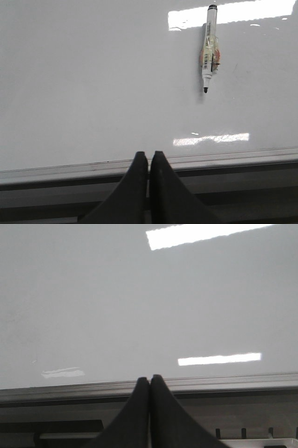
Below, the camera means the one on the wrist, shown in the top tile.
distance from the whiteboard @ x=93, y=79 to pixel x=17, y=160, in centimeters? 15.8 cm
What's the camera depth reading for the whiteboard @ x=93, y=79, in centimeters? 35.8 cm
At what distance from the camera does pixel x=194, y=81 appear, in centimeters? 35.0 cm
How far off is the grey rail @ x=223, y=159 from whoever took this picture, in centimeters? 32.2 cm
